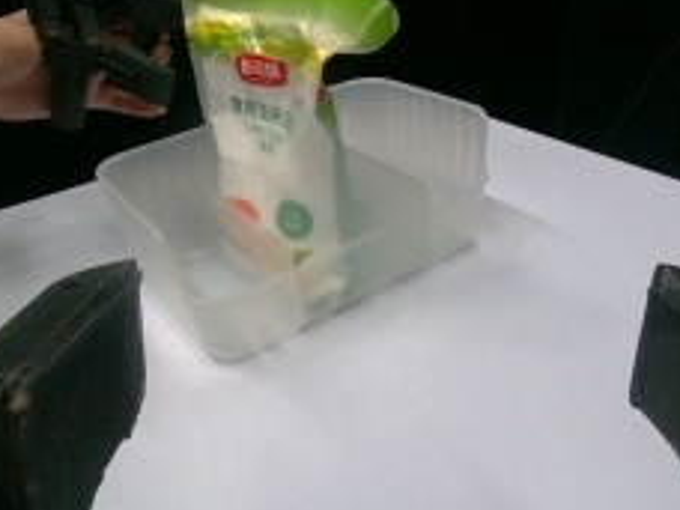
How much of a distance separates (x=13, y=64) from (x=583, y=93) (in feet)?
4.88

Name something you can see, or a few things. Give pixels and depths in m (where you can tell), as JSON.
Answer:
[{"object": "tub", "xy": [156, 219]}, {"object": "pouch", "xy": [278, 138], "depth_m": 0.382}]

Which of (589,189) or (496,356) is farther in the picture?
(589,189)

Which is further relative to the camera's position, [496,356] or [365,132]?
[365,132]

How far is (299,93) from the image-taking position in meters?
0.36

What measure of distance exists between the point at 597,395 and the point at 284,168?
209 mm

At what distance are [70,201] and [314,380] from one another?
0.35 meters

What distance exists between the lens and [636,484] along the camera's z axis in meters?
0.29

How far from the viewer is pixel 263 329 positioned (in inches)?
14.72

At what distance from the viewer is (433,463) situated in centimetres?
30.5

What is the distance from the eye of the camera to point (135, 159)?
1.412 feet

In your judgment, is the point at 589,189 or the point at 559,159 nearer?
the point at 589,189

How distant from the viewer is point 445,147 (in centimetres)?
47.3

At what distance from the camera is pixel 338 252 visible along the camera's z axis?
37.9 centimetres

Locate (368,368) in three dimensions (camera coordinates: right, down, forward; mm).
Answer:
(16, 64, 366)

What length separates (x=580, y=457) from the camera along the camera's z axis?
0.30m

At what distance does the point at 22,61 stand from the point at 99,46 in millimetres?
96

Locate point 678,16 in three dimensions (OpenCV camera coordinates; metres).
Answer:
(0.768, -0.542, 1.496)
